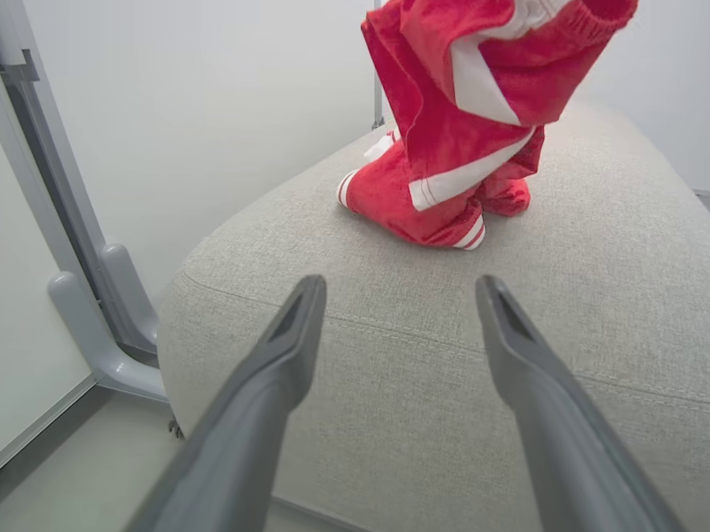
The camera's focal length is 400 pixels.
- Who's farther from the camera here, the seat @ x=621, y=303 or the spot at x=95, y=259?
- the spot at x=95, y=259
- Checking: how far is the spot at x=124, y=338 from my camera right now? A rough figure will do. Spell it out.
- sixty-seven centimetres
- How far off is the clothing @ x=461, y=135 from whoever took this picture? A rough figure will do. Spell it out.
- twenty-four centimetres
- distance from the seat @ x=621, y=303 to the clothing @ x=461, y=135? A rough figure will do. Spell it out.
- sixteen centimetres
